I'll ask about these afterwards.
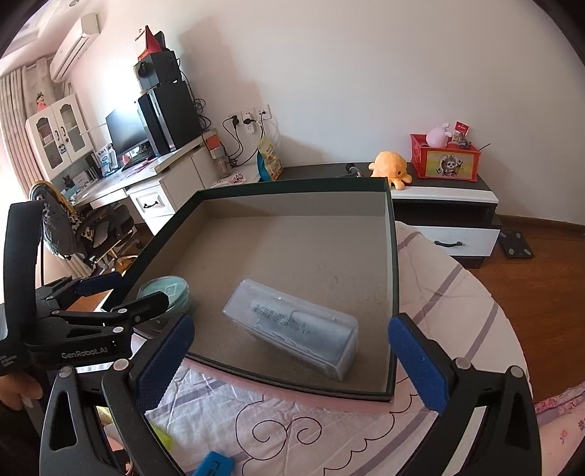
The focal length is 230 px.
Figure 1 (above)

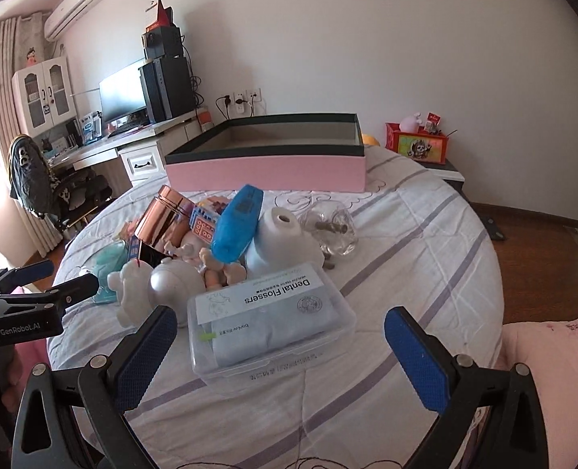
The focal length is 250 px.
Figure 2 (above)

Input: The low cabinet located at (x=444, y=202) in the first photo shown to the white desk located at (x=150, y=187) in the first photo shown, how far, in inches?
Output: Between the low cabinet located at (x=444, y=202) in the first photo shown and the white desk located at (x=150, y=187) in the first photo shown, the distance is 52.1 in.
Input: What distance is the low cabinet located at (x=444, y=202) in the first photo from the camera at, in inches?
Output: The camera depth at the low cabinet located at (x=444, y=202) in the first photo is 32.5 in.
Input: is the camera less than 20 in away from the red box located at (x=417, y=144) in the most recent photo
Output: no
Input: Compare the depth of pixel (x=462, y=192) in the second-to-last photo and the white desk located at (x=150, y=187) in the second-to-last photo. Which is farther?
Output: Given pixel (x=462, y=192) in the second-to-last photo and the white desk located at (x=150, y=187) in the second-to-last photo, the farther one from the lens is the white desk located at (x=150, y=187) in the second-to-last photo.
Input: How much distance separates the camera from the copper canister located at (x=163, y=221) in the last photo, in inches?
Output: The camera depth at the copper canister located at (x=163, y=221) in the last photo is 7.7 in.
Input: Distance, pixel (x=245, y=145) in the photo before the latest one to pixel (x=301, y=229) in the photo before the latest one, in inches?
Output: The straight-line distance between pixel (x=245, y=145) in the photo before the latest one and pixel (x=301, y=229) in the photo before the latest one is 45.4 in.
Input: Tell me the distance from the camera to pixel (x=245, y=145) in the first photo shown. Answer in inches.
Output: From the lens, pixel (x=245, y=145) in the first photo shown is about 50.4 in away.
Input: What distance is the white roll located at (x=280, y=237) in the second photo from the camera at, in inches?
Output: From the look of it, the white roll located at (x=280, y=237) in the second photo is 6.4 in from the camera.
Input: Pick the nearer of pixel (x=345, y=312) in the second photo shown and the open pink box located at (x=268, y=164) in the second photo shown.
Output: Between pixel (x=345, y=312) in the second photo shown and the open pink box located at (x=268, y=164) in the second photo shown, the one more in the foreground is pixel (x=345, y=312) in the second photo shown.
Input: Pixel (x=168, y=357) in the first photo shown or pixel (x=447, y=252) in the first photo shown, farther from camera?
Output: Of pixel (x=168, y=357) in the first photo shown and pixel (x=447, y=252) in the first photo shown, the one with the larger depth is pixel (x=447, y=252) in the first photo shown.
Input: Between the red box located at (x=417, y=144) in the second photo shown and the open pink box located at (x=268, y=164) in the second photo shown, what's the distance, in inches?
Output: Going straight from the red box located at (x=417, y=144) in the second photo shown to the open pink box located at (x=268, y=164) in the second photo shown covers 45.1 in.
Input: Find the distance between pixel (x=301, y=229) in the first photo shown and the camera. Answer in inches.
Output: In camera coordinates, pixel (x=301, y=229) in the first photo shown has a depth of 11.8 in.
